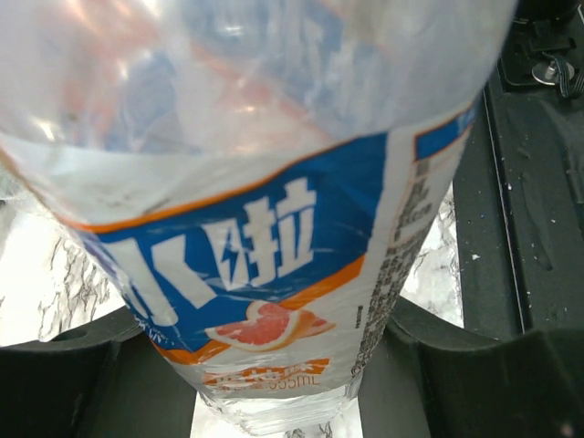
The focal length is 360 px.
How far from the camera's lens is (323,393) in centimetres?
10.6

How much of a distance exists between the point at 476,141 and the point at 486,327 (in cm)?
15.3

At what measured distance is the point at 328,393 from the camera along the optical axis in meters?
0.107

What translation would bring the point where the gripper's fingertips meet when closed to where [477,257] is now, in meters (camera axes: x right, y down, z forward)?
(0.135, 0.005, 0.099)

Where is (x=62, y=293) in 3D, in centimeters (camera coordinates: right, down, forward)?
(-19.8, 6.0, 30.2)

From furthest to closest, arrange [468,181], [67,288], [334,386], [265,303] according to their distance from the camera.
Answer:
[67,288] → [468,181] → [334,386] → [265,303]

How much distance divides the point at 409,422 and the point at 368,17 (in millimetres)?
70

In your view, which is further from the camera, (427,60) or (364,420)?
(364,420)

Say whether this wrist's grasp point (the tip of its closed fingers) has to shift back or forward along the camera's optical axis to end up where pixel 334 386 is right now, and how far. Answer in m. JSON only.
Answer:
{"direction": "back", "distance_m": 0.048}

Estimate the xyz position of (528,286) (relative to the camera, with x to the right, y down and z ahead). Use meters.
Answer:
(0.152, 0.041, 0.229)

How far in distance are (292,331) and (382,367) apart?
29mm

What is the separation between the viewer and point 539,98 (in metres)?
0.295

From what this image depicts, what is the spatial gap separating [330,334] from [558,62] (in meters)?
0.352

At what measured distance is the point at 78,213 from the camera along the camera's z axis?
0.162 ft

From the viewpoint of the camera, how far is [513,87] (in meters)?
0.304

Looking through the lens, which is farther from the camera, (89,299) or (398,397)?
(89,299)

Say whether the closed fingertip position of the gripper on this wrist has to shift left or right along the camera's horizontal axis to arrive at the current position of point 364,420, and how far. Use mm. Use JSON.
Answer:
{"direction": "right", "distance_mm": 28}

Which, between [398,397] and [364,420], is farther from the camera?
[364,420]

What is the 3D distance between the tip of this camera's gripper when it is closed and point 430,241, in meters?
0.148

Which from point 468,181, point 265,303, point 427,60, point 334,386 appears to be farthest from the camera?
point 468,181

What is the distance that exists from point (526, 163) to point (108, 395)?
304mm

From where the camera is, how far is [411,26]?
0.041 m

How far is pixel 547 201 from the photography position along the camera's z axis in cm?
25.2

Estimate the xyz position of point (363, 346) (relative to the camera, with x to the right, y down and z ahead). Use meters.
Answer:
(0.017, 0.029, 0.085)

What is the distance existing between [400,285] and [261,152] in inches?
1.71

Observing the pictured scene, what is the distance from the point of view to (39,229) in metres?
0.345

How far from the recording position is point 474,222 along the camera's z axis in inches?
10.28
